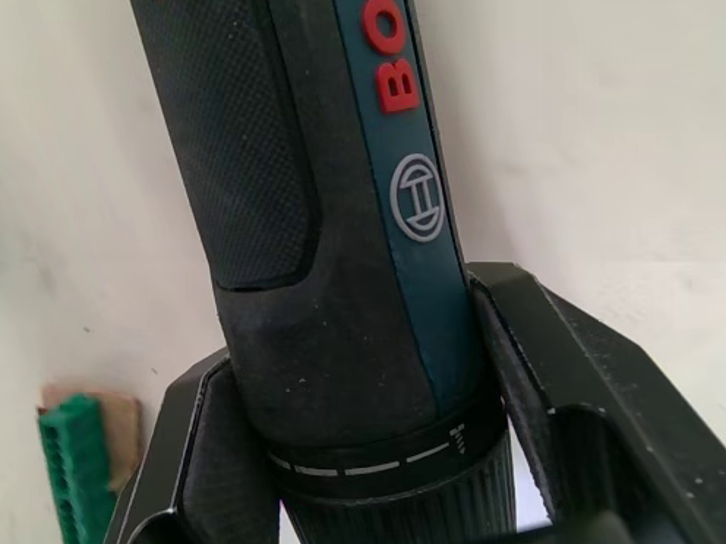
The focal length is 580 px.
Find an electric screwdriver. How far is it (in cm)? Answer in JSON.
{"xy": [286, 60], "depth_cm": 6.3}
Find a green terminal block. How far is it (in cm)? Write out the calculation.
Position in the image: (72, 426)
Edge pixels: (53, 495), (109, 485)
Span in the image = √((109 - 53)² + (495 - 485)²) = 57 px
Physical span ≈ 1.4 cm
Depth = focal length · physical span / span in the image = 580 · 1.4 / 57 = 14.2 cm
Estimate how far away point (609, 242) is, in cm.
10.4
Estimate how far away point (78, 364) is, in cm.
14.8
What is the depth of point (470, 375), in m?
0.08
